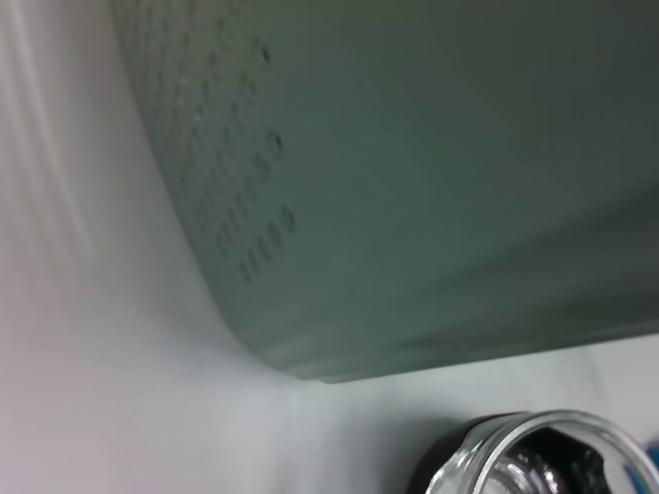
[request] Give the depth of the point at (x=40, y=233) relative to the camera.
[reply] 0.190 m
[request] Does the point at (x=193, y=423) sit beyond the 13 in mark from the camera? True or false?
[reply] false
